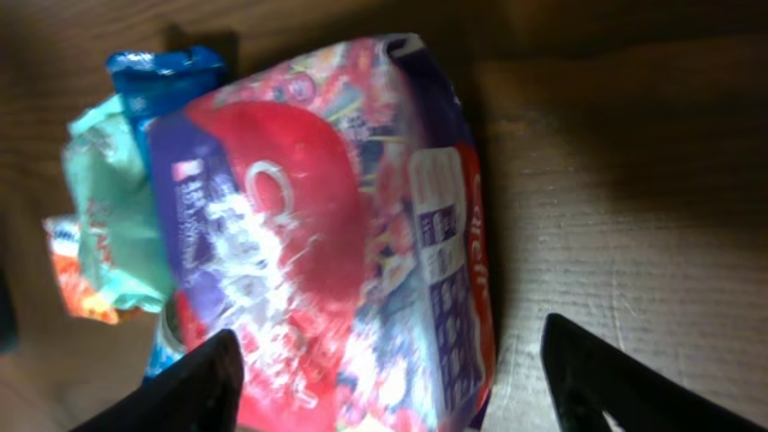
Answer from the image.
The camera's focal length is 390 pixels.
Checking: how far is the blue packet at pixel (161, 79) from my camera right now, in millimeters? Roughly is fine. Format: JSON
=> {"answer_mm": 181}
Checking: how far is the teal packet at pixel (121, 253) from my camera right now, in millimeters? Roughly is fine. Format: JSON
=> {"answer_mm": 199}
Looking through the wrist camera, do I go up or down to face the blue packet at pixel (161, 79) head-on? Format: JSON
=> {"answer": "up"}
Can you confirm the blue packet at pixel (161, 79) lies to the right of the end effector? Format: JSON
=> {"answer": false}
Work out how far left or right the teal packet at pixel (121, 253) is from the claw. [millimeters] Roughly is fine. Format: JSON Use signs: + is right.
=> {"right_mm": -134}
